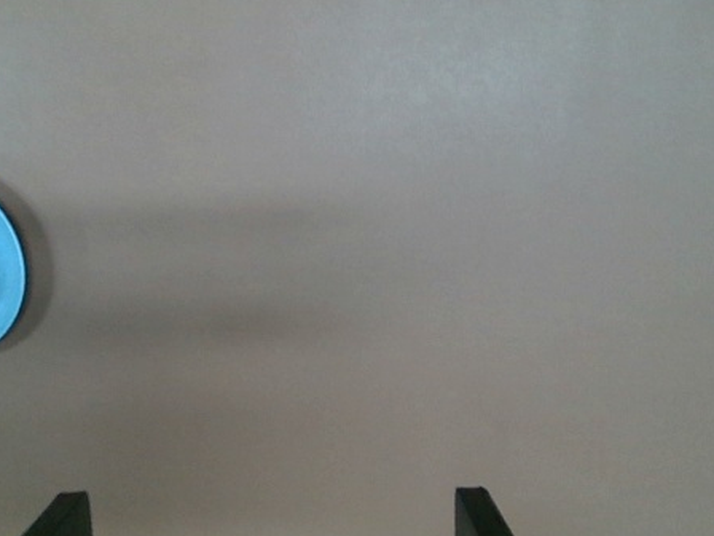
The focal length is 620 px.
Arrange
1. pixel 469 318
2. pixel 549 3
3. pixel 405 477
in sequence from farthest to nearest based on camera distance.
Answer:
pixel 405 477, pixel 469 318, pixel 549 3

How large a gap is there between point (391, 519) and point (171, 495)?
24.1cm

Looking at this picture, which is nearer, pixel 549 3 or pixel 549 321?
pixel 549 3

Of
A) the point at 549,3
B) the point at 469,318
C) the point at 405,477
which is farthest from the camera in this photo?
the point at 405,477

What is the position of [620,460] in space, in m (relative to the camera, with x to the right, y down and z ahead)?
(0.273, 0.200, 0.655)

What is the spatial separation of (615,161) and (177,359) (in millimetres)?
467

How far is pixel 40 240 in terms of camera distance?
1.953 ft

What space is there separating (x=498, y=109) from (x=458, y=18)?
8.8 centimetres

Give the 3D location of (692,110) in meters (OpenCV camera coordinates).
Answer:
(0.303, -0.142, 0.576)

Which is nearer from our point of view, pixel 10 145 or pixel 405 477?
pixel 10 145

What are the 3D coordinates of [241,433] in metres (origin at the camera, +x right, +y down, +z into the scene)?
(-0.122, 0.174, 0.643)

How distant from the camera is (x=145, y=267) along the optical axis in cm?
60.3

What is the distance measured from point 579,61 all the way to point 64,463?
2.163ft

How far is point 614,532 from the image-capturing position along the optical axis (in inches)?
26.53

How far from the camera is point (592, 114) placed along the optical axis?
576mm

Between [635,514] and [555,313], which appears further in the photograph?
[635,514]

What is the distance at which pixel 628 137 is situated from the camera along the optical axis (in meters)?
0.581

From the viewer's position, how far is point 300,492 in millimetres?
660

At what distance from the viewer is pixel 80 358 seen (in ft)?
2.045

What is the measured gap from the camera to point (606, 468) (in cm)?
65.6

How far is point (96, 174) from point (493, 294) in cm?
40.3

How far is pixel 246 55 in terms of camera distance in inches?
22.02

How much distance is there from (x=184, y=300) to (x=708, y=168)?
513mm
